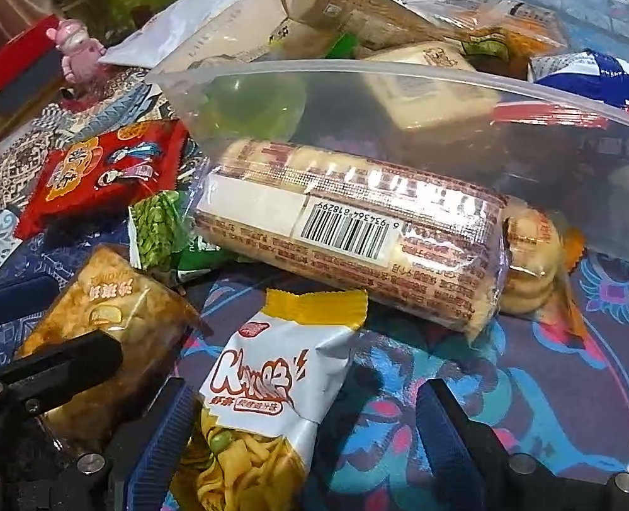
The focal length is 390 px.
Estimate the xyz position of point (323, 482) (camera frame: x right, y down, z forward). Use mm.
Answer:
(3, 69, 104)

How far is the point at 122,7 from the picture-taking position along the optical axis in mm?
1122

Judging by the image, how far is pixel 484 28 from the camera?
15.3 centimetres

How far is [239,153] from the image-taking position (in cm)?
13.9

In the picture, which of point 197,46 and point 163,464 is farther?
point 197,46

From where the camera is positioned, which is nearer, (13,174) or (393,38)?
(393,38)

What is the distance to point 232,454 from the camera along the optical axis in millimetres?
92

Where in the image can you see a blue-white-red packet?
(623, 93)

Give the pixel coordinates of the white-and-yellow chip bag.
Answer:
(265, 408)

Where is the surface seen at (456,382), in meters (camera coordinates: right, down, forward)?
(0.046, 0.040, 0.116)

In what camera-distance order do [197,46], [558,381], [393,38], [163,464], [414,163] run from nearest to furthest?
1. [163,464]
2. [558,381]
3. [414,163]
4. [393,38]
5. [197,46]

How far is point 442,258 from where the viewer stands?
10.3 centimetres

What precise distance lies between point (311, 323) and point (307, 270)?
1.9 cm

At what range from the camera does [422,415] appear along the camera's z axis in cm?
10.2

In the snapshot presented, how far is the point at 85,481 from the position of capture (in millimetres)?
60

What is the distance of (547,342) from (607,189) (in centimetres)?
6.0

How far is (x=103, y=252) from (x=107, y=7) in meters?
1.537

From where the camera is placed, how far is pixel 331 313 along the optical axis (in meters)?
0.110

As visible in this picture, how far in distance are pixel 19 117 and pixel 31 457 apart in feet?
3.528
